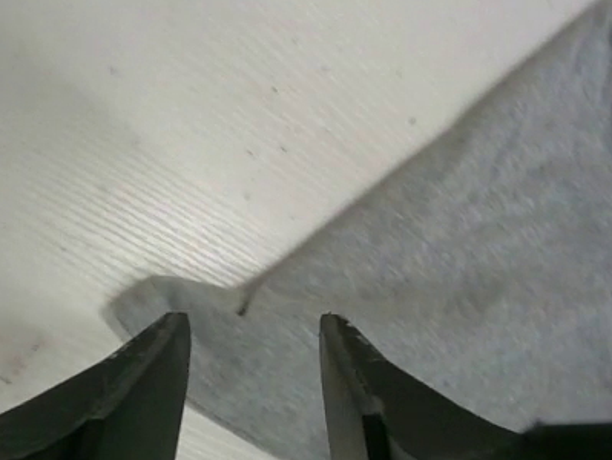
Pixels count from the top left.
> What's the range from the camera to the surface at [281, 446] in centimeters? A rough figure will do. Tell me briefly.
I'd say 24 centimeters.
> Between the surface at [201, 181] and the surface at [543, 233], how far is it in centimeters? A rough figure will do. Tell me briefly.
Approximately 21 centimeters.
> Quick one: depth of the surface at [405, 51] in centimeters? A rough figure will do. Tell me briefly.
It's roughly 29 centimeters from the lens.
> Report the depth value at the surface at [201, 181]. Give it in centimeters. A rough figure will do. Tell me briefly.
I'd say 22 centimeters.
